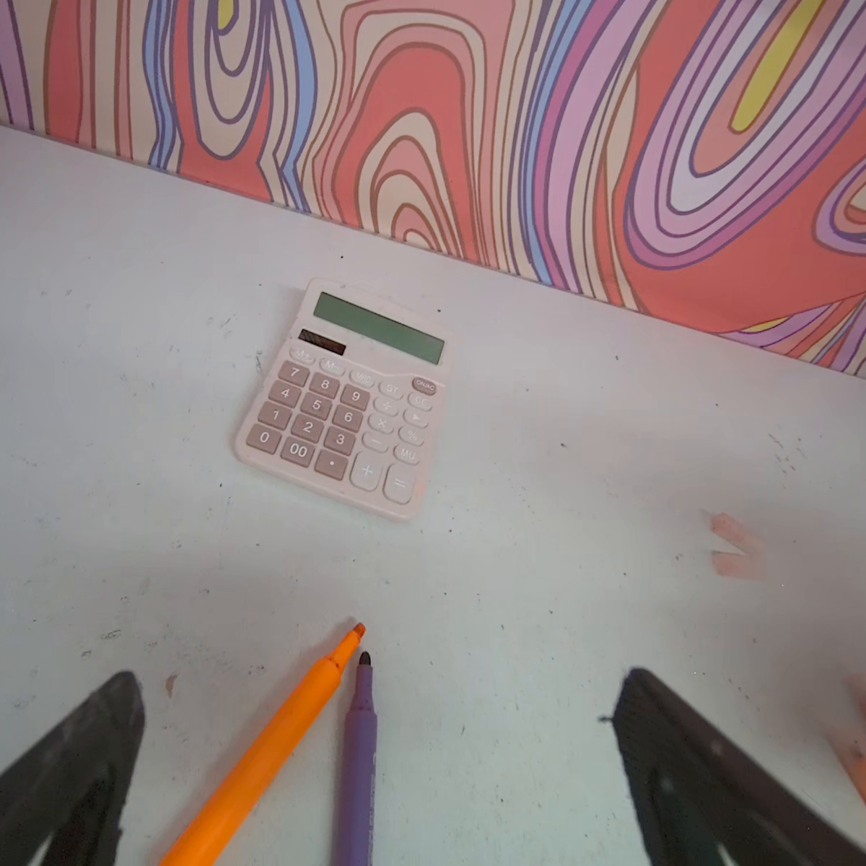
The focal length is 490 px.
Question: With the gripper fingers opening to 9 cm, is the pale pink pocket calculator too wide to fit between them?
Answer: Yes

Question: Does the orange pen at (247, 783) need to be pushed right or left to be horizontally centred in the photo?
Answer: right

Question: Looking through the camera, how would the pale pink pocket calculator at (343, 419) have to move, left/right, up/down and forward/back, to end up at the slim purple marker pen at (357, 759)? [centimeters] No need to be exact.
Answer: right 1, down 14, back 10

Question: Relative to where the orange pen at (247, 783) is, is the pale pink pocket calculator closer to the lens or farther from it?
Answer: farther

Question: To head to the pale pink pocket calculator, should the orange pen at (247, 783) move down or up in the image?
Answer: up

